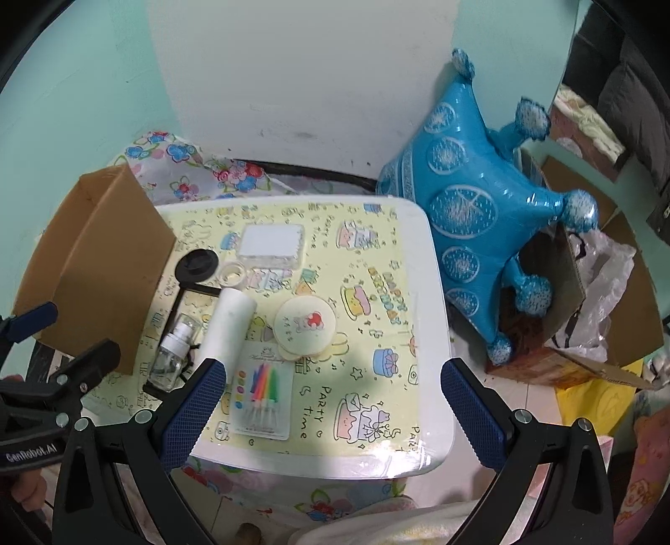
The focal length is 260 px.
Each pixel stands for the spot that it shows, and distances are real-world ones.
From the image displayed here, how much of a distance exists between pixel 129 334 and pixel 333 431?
300 millimetres

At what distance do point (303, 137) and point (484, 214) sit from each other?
0.498 meters

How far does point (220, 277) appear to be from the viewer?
328mm

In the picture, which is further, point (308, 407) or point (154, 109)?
point (154, 109)

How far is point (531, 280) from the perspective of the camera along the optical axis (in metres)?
0.322

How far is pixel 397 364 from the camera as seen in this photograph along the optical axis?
272mm

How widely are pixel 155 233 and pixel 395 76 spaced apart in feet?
1.687

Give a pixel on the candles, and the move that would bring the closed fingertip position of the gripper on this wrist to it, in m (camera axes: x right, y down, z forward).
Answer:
(261, 391), offset (-0.074, 0.082, 0.128)

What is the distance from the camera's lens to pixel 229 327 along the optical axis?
280 millimetres

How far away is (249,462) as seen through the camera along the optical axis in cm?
21.8

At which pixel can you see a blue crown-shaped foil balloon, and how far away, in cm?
(473, 210), 33.9 cm

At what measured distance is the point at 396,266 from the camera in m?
0.332

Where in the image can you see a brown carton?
(586, 302)

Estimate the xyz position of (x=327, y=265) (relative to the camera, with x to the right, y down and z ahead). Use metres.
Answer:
(-0.001, -0.024, 0.335)

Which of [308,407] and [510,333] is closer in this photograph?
[308,407]

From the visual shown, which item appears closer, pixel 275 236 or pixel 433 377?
pixel 433 377

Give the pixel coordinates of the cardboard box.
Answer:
(96,260)

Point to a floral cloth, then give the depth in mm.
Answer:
(184, 163), 652 mm

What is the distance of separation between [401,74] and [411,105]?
0.245ft

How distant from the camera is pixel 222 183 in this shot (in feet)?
2.365

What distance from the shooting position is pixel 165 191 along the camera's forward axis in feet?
2.153

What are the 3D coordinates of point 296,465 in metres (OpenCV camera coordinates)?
(-0.033, 0.191, 0.219)
